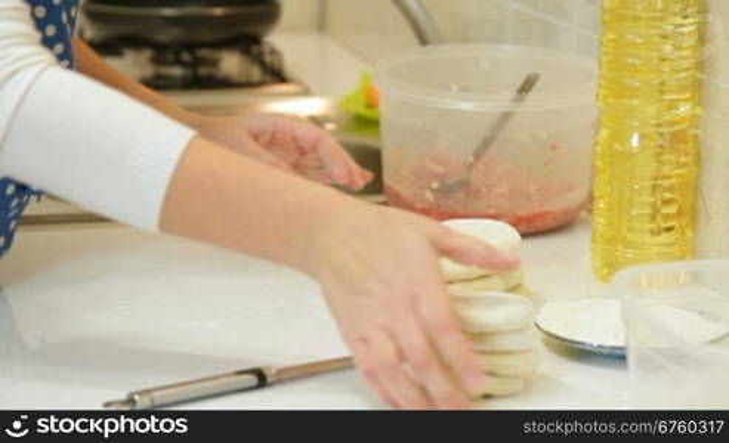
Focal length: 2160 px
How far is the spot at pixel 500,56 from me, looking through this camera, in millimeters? 2265mm
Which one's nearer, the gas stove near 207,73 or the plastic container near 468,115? The plastic container
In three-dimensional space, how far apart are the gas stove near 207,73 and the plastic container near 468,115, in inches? 35.6in
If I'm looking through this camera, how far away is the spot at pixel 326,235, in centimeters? 161.2cm
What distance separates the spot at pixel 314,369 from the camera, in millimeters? 1760mm
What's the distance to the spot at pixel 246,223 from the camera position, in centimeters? 163.8cm
